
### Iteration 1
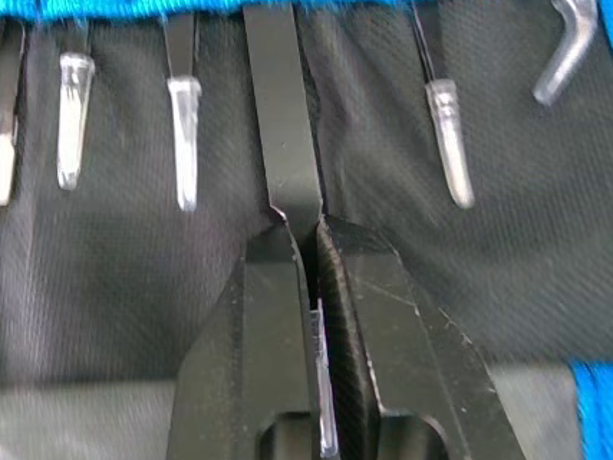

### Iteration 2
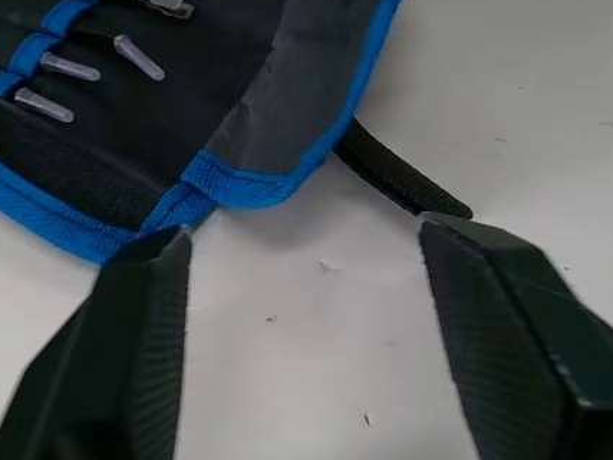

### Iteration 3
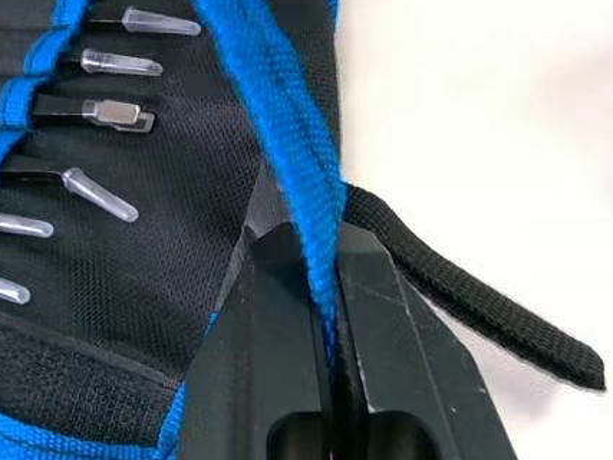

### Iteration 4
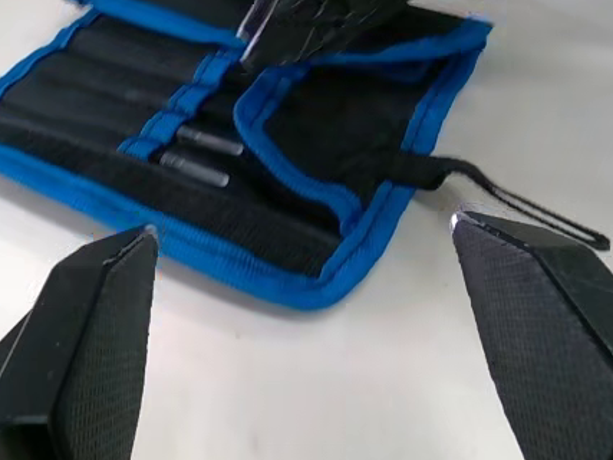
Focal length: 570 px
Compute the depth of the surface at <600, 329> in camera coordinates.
6.8 cm or so.
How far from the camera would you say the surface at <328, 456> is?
The depth is 13.8 cm.
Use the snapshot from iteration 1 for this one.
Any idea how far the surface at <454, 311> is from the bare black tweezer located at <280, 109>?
Somewhere around 4.8 cm.
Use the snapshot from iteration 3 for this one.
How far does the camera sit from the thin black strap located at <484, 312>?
The thin black strap located at <484, 312> sits about 10.9 cm away.
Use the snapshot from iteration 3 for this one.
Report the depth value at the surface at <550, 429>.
11.0 cm.
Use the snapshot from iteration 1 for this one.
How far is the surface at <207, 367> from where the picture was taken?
Depth: 6.4 cm.
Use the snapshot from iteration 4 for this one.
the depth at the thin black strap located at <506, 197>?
18.7 cm, roughly.
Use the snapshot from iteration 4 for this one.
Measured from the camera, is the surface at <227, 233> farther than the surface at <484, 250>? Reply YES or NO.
YES
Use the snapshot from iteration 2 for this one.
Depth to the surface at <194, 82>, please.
That's 15.4 cm.
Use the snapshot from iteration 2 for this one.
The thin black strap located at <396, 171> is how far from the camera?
I'd say 13.8 cm.
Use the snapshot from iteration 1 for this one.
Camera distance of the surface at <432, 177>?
It's roughly 10.8 cm from the lens.
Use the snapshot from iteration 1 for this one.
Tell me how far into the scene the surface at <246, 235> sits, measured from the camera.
The camera is 10.4 cm from the surface at <246, 235>.
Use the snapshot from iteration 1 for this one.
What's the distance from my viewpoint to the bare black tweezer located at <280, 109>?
Somewhere near 10.4 cm.
